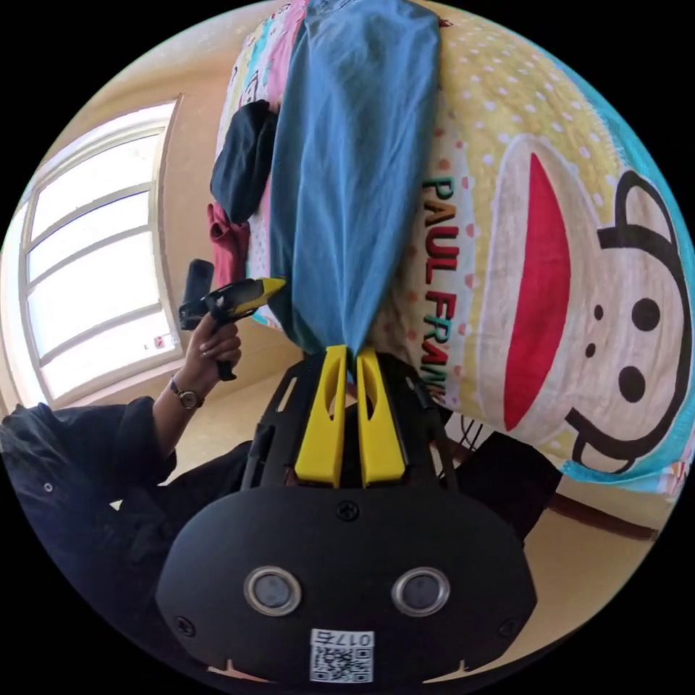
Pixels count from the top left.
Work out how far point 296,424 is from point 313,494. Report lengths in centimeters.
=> 3.0 cm
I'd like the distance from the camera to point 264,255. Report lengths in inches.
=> 12.0 in
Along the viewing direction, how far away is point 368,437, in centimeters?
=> 7.0 cm
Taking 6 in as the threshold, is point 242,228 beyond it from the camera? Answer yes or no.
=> yes
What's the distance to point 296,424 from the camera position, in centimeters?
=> 7.4 cm
